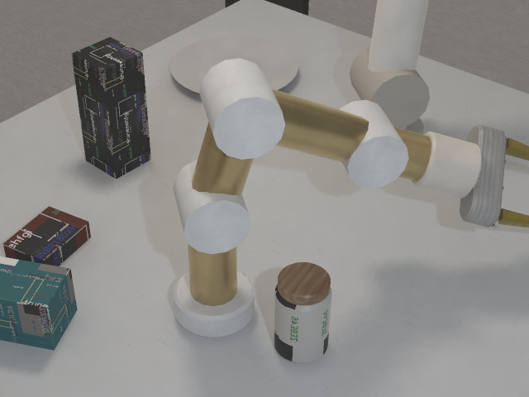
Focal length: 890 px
- Straight-line distance, the jar at x=302, y=312 to the point at x=524, y=70? (Unit: feet) Roughly is fine. Digits only.
= 9
- Looking at this photo, is the box at x=112, y=106 or the jar at x=302, y=312 farther from where the picture was taken?
= box
- Distance of the point at x=433, y=120 from the lens? (Unit: feet) Roughly is fine. Digits only.
= 5
